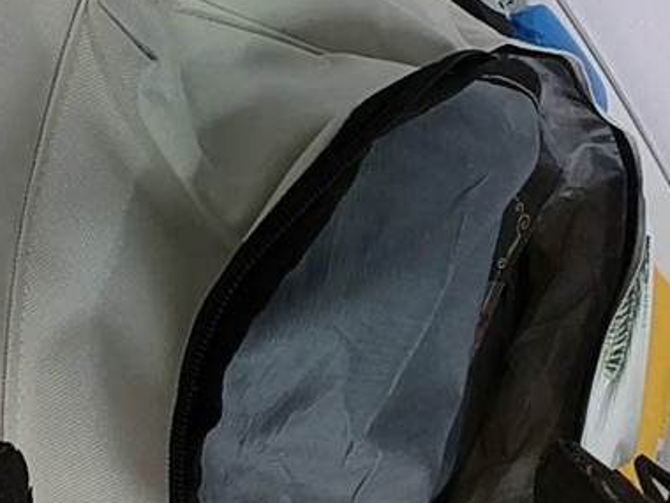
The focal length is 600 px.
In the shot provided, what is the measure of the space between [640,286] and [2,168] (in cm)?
34.5

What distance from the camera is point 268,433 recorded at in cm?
15.7

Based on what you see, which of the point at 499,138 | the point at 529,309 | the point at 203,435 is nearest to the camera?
the point at 203,435

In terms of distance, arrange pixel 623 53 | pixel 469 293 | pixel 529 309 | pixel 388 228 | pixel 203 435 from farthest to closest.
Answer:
1. pixel 623 53
2. pixel 529 309
3. pixel 469 293
4. pixel 388 228
5. pixel 203 435

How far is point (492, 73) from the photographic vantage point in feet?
0.638

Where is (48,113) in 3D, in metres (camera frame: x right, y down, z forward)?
(-0.073, -0.034, 0.138)

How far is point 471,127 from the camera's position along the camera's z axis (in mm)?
188

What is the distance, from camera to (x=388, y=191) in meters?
0.162

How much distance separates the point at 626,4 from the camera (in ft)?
1.883

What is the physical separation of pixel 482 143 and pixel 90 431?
5.85 inches

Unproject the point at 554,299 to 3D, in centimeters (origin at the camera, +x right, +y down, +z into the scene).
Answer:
(14.1, 3.3, 37.0)

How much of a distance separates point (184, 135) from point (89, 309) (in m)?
0.055

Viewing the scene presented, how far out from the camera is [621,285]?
13.18 inches

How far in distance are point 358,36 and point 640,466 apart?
551 millimetres

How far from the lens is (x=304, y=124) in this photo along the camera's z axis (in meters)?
0.160

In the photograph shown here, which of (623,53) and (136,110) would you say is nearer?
(136,110)

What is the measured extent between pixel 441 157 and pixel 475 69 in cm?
3.3

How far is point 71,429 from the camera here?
0.153 meters

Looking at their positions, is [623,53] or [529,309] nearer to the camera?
[529,309]

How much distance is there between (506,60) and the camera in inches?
8.01

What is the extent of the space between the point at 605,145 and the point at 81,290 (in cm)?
30.1

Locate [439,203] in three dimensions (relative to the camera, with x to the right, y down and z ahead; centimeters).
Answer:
(3.0, -1.3, 17.1)
